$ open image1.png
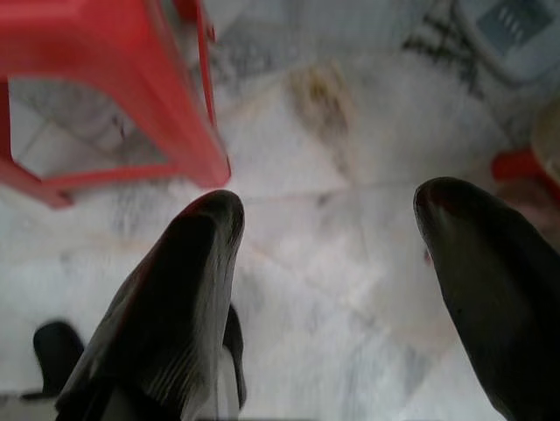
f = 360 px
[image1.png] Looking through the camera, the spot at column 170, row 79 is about 11.9 inches away.
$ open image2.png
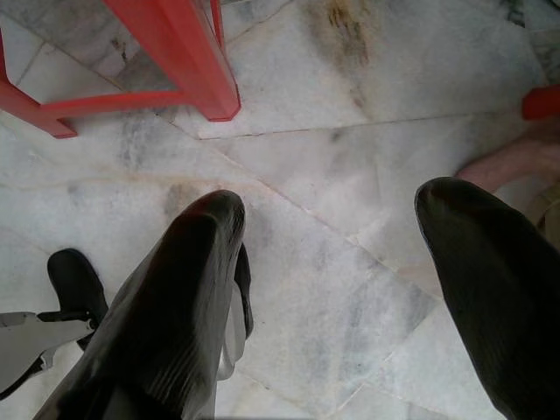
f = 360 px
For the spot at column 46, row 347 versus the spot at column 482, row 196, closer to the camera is the spot at column 482, row 196.
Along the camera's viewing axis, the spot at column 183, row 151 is 24.4 inches out.
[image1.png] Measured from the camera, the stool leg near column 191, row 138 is 16.5 inches away.
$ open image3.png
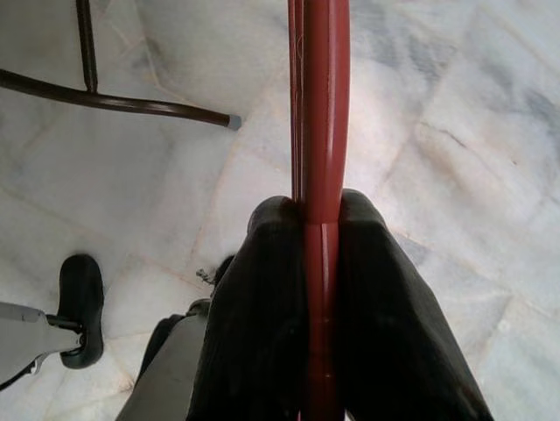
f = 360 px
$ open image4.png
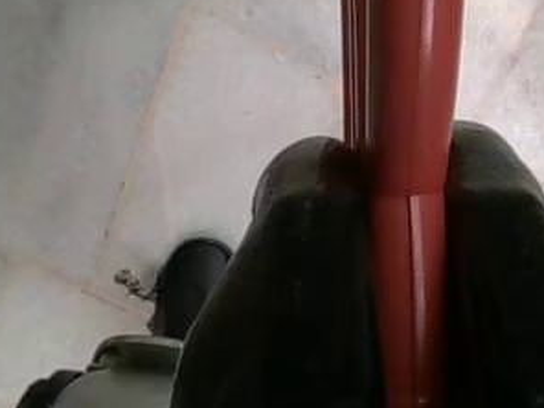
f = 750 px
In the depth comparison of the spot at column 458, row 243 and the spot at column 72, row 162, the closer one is the spot at column 458, row 243.
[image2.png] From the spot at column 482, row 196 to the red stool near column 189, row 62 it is 14.4 inches.
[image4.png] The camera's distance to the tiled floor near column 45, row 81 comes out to 24.3 inches.
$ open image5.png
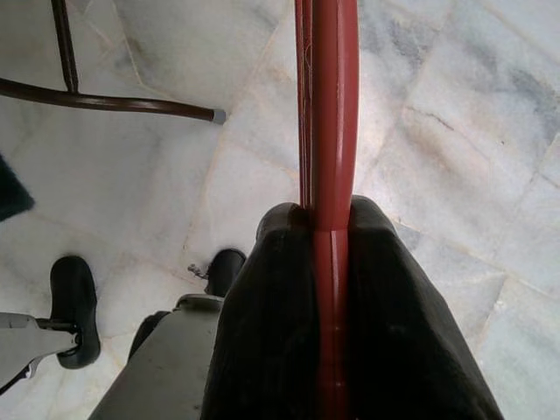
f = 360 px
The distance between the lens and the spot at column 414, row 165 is 24.4 inches.
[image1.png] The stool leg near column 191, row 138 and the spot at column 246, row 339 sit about 14.8 inches from each other.
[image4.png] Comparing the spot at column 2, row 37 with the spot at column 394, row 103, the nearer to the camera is the spot at column 394, row 103.
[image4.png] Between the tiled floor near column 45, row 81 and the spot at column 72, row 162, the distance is 2.8 inches.
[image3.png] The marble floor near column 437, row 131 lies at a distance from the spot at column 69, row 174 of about 25.7 inches.
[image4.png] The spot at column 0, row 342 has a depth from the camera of 25.0 inches.
